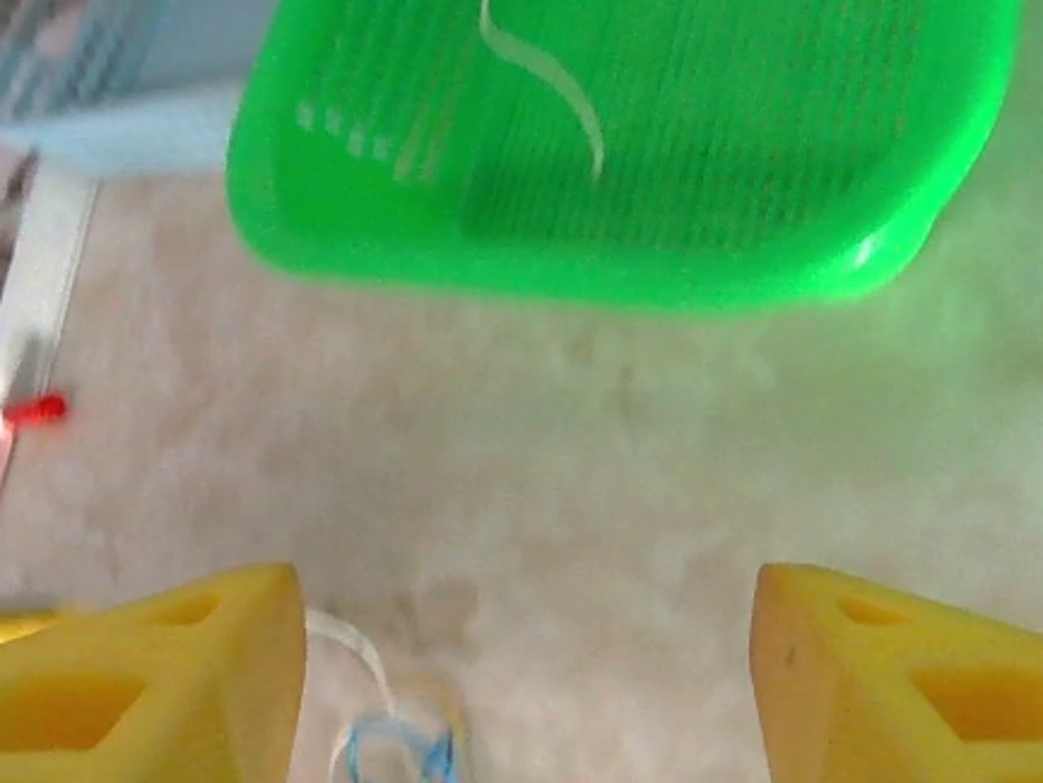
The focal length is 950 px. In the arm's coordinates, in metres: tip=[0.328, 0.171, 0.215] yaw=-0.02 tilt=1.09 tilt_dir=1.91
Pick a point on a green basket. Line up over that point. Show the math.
Green basket: at (723, 121)
Spot straight below the gripper: (978, 724)
Error right in the image ≈ -0.039 m
Error up in the image ≈ 0.200 m
Image right, in the arm's axes = (cos(yaw), sin(yaw)) = (cos(-0.02), sin(-0.02)) = (1.000, -0.020)
Image up, in the arm's axes = (-sin(yaw), cos(yaw)) = (0.020, 1.000)
Move = error right · image right + error up · image up = -0.039 · (1.000, -0.020) + 0.200 · (0.020, 1.000) = (-0.035, 0.201) m
Target = tip + move = (0.328, 0.171) + (-0.035, 0.201) = (0.293, 0.372) m
Length of the move = √((-0.035)² + 0.201²) = 0.204 m
Lined up already (within 0.02 m)? 0.204 ≥ 0.02, so no
